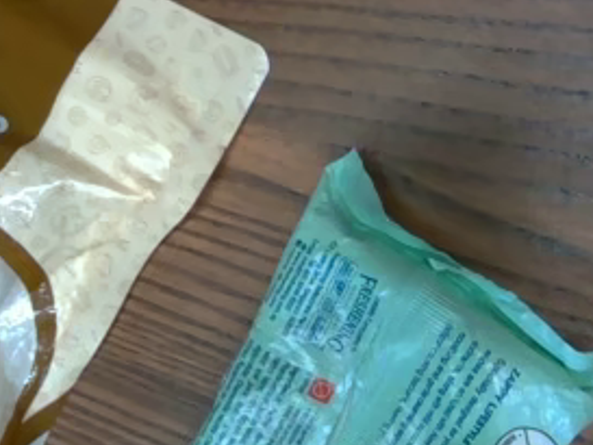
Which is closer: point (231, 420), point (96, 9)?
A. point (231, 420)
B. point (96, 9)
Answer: A
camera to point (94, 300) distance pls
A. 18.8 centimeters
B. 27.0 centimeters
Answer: A
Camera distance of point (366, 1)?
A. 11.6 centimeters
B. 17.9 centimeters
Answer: B
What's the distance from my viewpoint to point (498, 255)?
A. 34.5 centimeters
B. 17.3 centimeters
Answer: B
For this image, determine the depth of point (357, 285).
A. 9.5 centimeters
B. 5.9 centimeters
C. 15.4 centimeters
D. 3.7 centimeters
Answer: C
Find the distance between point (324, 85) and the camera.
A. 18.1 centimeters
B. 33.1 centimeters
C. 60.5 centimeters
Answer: A
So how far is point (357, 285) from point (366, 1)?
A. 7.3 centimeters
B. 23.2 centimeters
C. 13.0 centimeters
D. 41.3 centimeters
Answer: A
